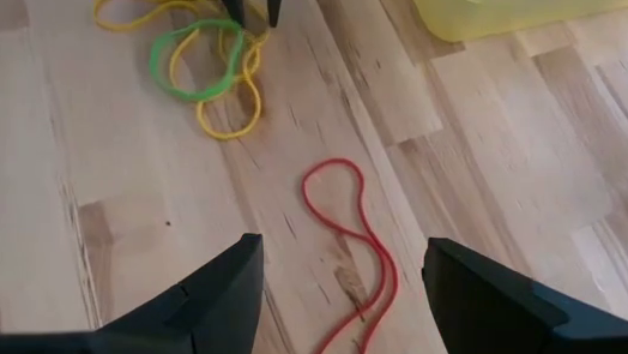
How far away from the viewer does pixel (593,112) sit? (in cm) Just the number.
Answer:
26.3
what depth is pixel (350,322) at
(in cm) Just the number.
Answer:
20.0
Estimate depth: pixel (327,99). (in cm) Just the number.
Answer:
24.3
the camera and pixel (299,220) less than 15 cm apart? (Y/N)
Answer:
N.
